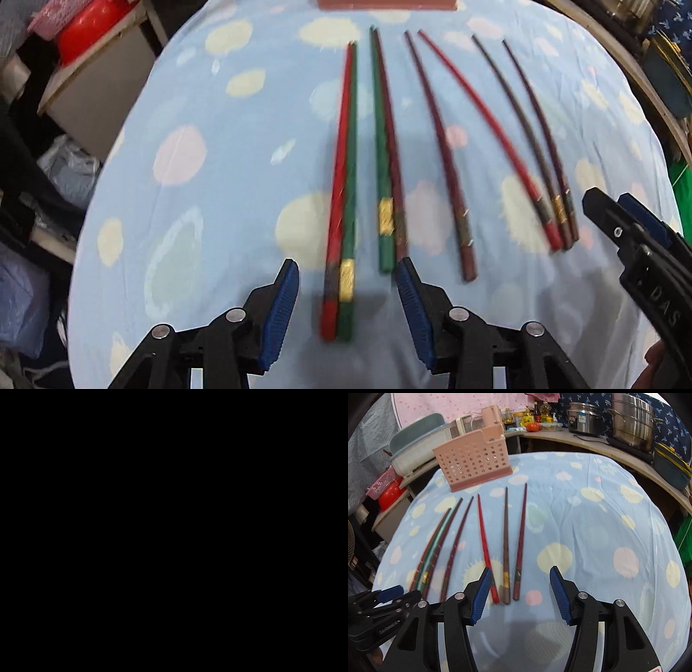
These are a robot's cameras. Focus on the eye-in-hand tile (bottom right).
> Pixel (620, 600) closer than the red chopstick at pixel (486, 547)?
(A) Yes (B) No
(A) Yes
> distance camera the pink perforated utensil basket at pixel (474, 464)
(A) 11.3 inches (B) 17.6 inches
(A) 11.3 inches
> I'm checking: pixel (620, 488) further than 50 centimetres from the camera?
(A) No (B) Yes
(A) No
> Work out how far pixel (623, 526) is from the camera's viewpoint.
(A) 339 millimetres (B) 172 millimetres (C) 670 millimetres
(B) 172 millimetres
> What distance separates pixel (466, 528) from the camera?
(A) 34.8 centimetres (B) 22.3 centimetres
(B) 22.3 centimetres
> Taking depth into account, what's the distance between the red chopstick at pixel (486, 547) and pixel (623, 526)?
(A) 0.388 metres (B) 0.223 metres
(B) 0.223 metres
